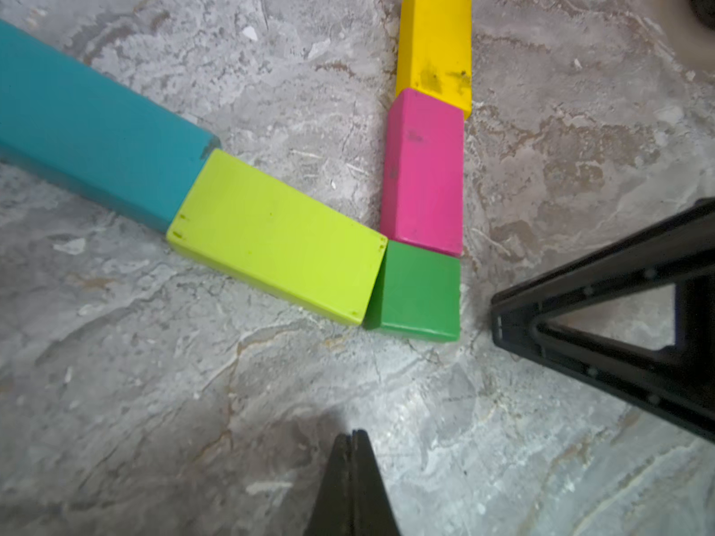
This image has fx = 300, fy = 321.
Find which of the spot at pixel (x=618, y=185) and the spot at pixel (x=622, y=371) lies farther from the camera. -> spot at pixel (x=618, y=185)
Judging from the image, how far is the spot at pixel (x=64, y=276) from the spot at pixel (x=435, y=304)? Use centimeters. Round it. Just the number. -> 11
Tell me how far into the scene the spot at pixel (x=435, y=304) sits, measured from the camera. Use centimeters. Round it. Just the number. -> 10
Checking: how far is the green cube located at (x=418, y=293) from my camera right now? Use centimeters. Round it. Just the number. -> 10
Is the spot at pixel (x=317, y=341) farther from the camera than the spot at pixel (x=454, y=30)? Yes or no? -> no
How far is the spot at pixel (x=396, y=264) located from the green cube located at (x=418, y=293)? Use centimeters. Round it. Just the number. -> 1
